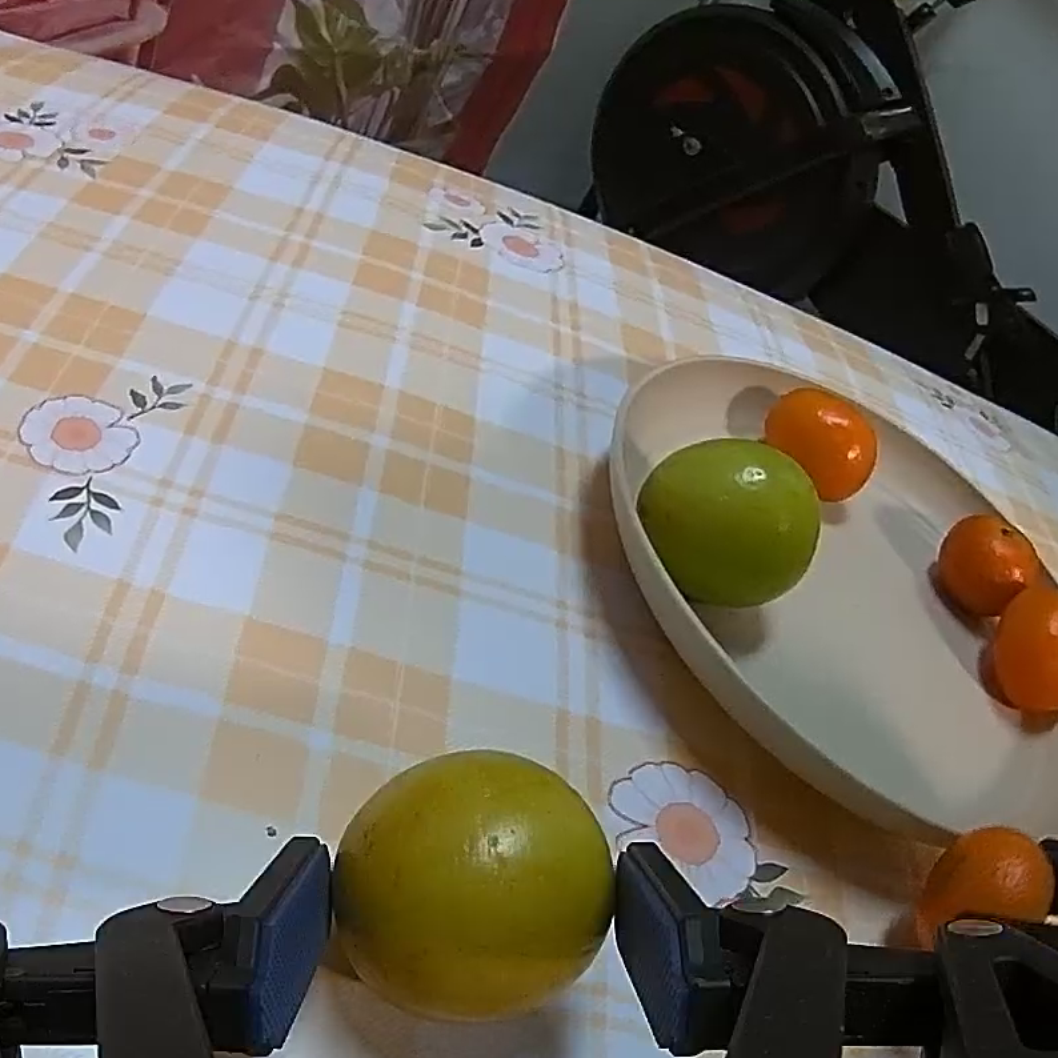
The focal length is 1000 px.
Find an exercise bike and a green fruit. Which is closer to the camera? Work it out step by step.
Exercise bike: at (750, 129), depth ≈ 121.9 cm
Green fruit: at (728, 515), depth ≈ 24.4 cm
Compare the depths: 24.4 < 121.9
Answer: green fruit
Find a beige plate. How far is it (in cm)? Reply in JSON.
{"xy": [854, 677], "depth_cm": 27.9}
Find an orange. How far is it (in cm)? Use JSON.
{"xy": [824, 431], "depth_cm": 31.6}
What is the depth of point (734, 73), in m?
1.204
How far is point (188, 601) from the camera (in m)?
0.215
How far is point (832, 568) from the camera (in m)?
0.311
